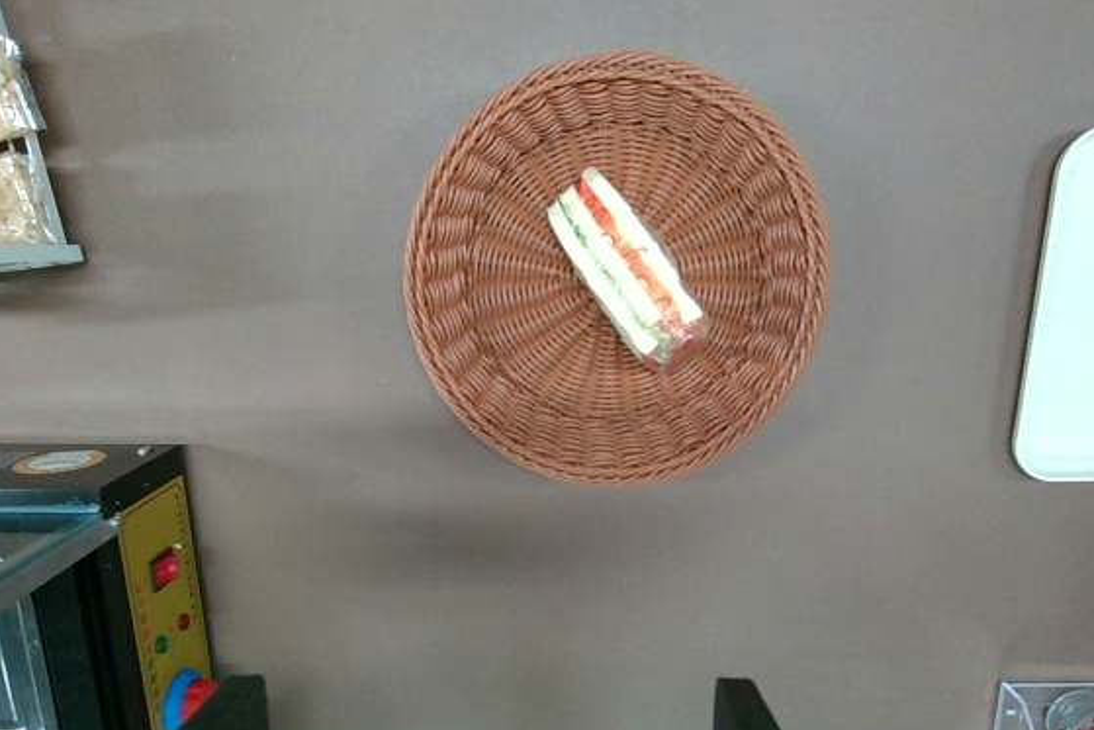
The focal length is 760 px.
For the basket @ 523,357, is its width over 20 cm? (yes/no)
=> Yes.
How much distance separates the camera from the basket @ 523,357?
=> 58.6 cm, roughly.
